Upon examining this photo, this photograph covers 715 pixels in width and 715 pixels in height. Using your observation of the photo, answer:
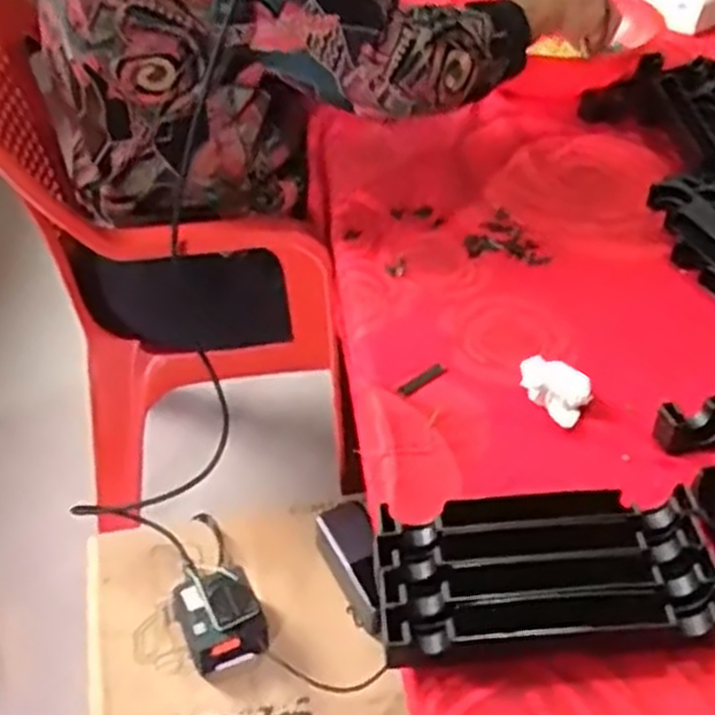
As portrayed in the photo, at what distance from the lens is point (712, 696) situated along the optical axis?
0.480 m

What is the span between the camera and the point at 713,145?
87.8 centimetres

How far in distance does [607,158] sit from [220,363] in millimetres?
485

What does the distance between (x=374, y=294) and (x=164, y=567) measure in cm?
38.5

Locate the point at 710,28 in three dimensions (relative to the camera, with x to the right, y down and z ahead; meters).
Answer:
(0.495, -0.461, 1.229)

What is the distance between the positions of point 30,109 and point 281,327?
459 mm

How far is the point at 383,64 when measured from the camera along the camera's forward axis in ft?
2.571

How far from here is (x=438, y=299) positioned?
0.767 m

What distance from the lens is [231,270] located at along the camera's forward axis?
3.181 ft

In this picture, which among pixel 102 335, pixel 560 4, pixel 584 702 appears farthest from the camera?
pixel 102 335

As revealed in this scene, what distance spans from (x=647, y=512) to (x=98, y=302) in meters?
0.699

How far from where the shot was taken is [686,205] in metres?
0.791

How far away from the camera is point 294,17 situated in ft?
2.518

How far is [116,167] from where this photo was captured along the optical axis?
2.977ft

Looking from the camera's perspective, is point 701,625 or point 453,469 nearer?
point 701,625

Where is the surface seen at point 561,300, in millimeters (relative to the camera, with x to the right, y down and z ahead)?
(180, -50, 769)

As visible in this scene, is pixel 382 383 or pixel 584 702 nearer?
pixel 584 702

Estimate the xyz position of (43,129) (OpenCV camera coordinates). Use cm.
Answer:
(-42.3, -30.7, 118.1)

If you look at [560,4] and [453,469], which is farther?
[560,4]

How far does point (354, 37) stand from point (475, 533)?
457 millimetres

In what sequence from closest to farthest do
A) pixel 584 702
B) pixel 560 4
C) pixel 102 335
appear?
pixel 584 702 < pixel 560 4 < pixel 102 335

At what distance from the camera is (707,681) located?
487 mm

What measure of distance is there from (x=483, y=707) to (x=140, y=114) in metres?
0.656
